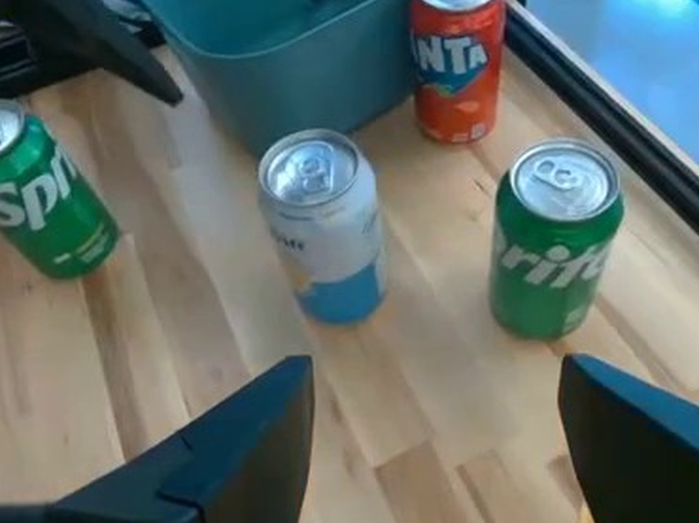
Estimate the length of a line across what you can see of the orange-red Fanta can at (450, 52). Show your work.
Physical span ≈ 6.2 cm
Edges: (412, 52), (501, 52)
Span in the image = 501 - 412 = 89 px
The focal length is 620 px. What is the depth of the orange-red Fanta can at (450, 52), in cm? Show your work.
Depth = focal length × physical span / span in the image = 620 × 6.2 / 89 = 43.2 cm
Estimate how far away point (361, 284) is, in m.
0.377
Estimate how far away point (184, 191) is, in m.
0.492
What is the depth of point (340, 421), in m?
0.377
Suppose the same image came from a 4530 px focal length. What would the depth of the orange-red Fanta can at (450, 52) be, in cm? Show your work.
Depth = focal length × physical span / span in the image = 4530 × 6.2 / 89 = 315.6 cm
